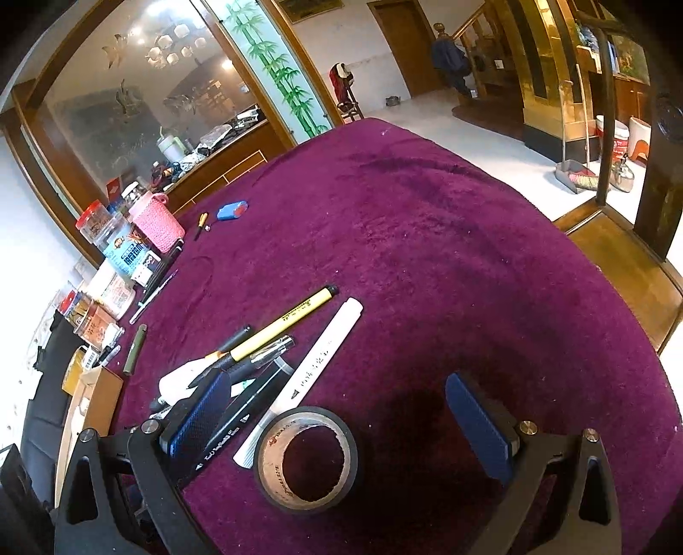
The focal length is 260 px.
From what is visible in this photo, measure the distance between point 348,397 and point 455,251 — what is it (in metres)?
0.118

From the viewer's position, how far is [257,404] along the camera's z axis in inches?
5.85

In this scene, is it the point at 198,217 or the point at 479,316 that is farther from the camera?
the point at 198,217

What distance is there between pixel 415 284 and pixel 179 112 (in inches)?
57.64

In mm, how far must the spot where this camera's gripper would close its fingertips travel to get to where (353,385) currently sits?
20

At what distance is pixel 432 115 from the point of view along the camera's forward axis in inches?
99.50

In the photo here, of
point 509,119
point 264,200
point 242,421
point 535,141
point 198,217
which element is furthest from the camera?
point 509,119

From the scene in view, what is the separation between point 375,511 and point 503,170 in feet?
6.338

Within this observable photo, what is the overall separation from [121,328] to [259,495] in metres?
0.445

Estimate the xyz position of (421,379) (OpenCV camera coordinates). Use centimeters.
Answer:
(4.4, 4.4, 12.5)

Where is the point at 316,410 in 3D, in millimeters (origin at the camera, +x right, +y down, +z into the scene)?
(-10, 57, 120)

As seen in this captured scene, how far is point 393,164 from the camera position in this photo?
28.8cm

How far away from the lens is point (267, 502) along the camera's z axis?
0.109 m

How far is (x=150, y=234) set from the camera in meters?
0.464

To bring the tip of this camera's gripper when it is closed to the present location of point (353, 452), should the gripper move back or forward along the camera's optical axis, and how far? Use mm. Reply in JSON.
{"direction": "back", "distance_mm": 31}

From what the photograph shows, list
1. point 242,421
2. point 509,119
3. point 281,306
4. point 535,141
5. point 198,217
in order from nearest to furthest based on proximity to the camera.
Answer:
point 242,421 < point 281,306 < point 198,217 < point 535,141 < point 509,119

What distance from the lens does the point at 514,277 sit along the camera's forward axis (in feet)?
0.425

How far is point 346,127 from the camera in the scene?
0.529 m

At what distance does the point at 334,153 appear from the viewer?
16.58 inches

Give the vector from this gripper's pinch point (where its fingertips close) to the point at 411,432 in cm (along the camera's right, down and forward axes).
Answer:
(3.4, 3.0, -1.9)

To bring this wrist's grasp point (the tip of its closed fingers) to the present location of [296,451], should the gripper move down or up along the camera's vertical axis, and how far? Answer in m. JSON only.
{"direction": "down", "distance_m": 0.051}

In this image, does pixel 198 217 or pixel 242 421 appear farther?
pixel 198 217

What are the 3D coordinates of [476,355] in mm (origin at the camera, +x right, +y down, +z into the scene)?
(71, 31, 118)

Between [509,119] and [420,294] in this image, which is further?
[509,119]

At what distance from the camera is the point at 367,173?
310 mm

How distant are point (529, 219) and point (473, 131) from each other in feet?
8.370

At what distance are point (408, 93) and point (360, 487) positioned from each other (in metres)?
5.073
